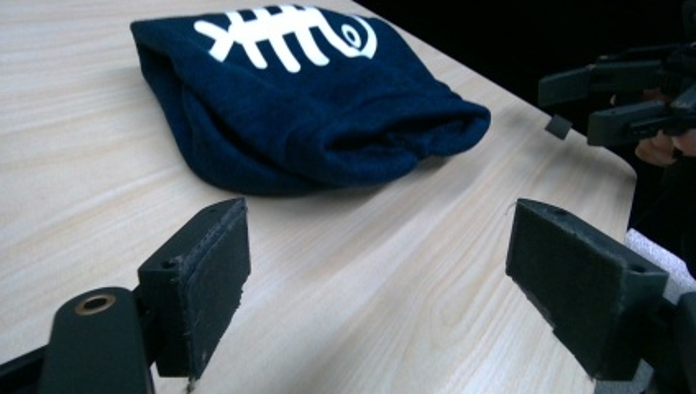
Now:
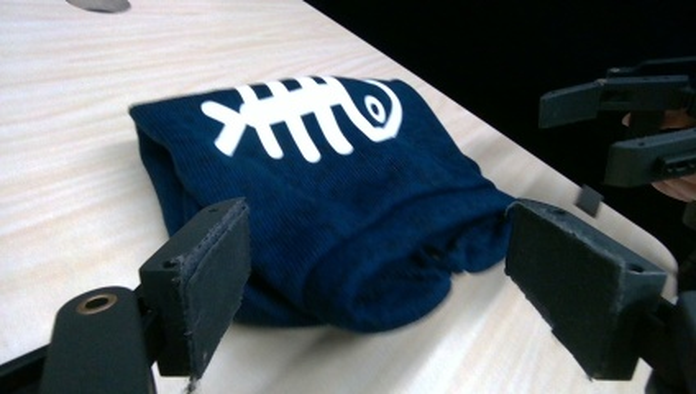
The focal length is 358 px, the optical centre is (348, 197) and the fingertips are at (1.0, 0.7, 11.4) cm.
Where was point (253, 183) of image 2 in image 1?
[241, 78]
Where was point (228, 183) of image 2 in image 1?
[220, 76]
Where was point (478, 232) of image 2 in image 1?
[444, 130]
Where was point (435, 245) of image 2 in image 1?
[404, 135]
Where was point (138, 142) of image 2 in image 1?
[139, 58]
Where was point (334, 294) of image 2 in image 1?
[308, 140]
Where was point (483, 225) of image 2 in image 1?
[448, 125]
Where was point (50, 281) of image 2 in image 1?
[72, 161]
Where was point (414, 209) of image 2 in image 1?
[383, 101]
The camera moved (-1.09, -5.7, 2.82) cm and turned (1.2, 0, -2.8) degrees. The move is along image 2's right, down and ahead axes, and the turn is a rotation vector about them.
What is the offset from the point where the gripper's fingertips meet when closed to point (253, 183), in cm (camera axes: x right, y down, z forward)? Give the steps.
In image 1: (241, 78)
Lens distortion: small
Without the rotation = (241, 78) rotated by (-1.2, 0, 2.8) degrees = (247, 81)
Disparity in y = 81 − 183 = -102 px
Pixels from centre = 81 − 197 = -116 px
Depth = (focal length × move down − pixels from centre × move ahead) ÷ disparity = (358 × (-5.7) − (-116) × 2.82) ÷ (-102) = (-2040.6 − (-327.12)) ÷ (-102) = -1713.48 ÷ (-102) = 16.8 cm
Right of the camera = (x − centre x) × depth ÷ focal length = (253 − 348) × 16.8 ÷ 358 = -4.5 cm
Down from the camera = (y − centre y) × depth ÷ focal length = (183 − 197) × 16.8 ÷ 358 = -0.7 cm
Offset = (right, down, depth) − fingertips = (-4.5, -0.7, 16.8) − (1.0, 0.7, 11.4) = (-5.5, -1.4, 5.4) cm
Between the fingers? no
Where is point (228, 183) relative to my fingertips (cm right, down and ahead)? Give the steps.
In image 1: (220, 76)
Lens distortion: small
Without the rotation = (220, 76) rotated by (-1.2, 0, 2.8) degrees = (227, 78)
Disparity in y = 78 − 183 = -105 px
Pixels from centre = 78 − 197 = -119 px
Depth = (focal length × move down − pixels from centre × move ahead) ÷ disparity = (358 × (-5.7) − (-119) × 2.82) ÷ (-105) = (-2040.6 − (-335.58)) ÷ (-105) = -1705.02 ÷ (-105) = 16.2 cm
Right of the camera = (x − centre x) × depth ÷ focal length = (228 − 348) × 16.2 ÷ 358 = -5.4 cm
Down from the camera = (y − centre y) × depth ÷ focal length = (183 − 197) × 16.2 ÷ 358 = -0.6 cm
Offset = (right, down, depth) − fingertips = (-5.4, -0.6, 16.2) − (1.0, 0.7, 11.4) = (-6.4, -1.3, 4.8) cm
Between the fingers? no
